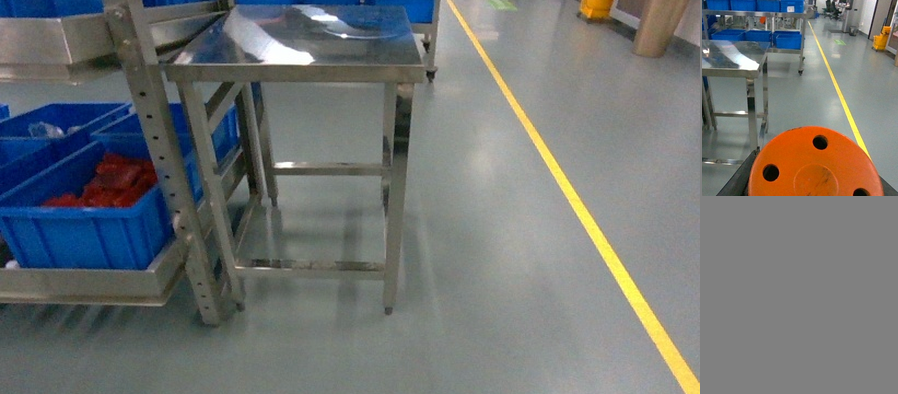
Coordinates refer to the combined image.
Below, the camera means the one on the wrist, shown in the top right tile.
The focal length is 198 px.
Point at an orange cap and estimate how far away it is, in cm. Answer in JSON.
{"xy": [816, 186], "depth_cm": 6.4}
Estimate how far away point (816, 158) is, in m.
0.067
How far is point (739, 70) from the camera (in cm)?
87.7
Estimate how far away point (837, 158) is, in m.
0.067
